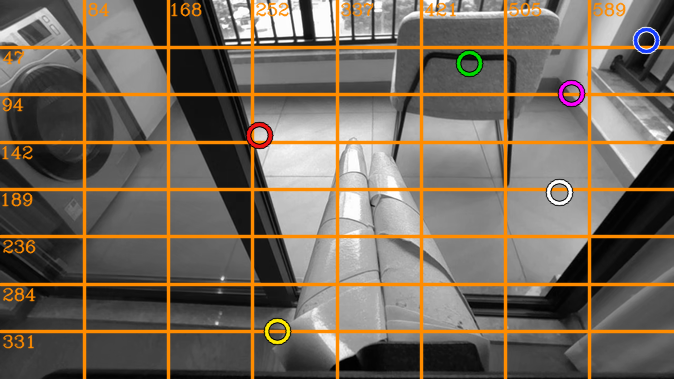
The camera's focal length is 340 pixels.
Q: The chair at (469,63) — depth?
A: Roughly 1.24 meters.
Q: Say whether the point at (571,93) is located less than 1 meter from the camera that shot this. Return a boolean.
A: false
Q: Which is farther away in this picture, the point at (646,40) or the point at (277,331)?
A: the point at (646,40)
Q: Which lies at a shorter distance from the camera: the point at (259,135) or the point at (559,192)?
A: Pretty sure it's the point at (559,192).
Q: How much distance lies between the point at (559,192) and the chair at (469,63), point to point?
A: About 0.82 meters, straight-line.
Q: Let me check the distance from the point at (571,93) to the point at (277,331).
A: Roughly 2.14 meters.
